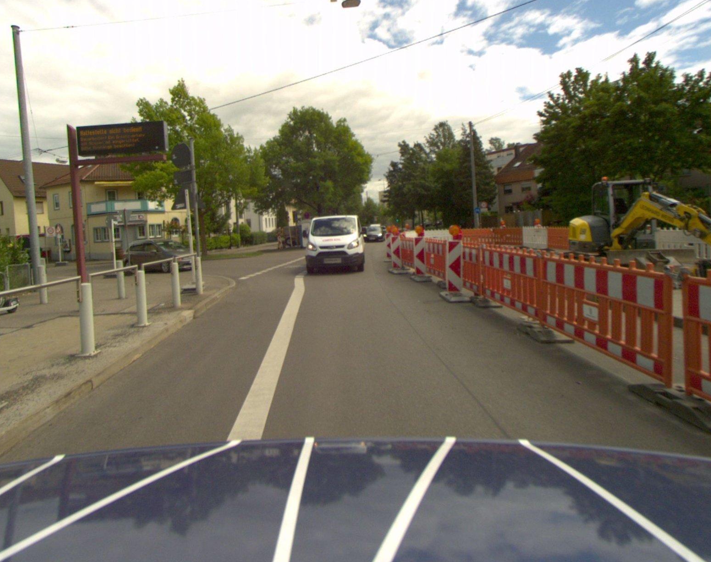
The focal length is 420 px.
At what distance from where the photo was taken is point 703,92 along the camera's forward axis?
22.4 meters

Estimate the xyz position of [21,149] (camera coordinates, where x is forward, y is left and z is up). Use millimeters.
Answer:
(11692, 10575, 4077)

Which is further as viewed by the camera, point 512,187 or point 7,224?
point 512,187

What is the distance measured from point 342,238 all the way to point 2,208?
45.7 meters

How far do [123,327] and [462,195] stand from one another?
51.8 m

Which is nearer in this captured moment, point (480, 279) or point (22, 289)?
point (480, 279)

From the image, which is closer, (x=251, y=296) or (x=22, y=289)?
(x=251, y=296)

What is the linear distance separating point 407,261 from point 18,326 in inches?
410

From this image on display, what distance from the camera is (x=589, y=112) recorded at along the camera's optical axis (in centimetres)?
2437

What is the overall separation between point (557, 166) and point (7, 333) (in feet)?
107

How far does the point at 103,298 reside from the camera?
1048cm

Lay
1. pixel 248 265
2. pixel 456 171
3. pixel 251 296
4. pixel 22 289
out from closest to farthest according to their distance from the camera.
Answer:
pixel 251 296, pixel 22 289, pixel 248 265, pixel 456 171

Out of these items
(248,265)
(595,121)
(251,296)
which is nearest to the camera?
(251,296)

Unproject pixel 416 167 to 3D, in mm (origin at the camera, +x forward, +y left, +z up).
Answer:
(71392, -10203, 19634)

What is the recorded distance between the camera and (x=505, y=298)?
7066 mm

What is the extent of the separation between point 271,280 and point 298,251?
14624 mm

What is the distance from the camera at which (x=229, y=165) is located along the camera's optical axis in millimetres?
25441

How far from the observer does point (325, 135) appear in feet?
106

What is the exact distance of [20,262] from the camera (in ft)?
44.2

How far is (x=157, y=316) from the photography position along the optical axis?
7.55 m

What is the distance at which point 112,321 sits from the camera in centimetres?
730

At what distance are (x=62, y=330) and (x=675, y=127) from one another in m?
32.9

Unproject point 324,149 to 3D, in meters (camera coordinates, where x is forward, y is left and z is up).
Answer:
(30.38, 2.43, 9.85)
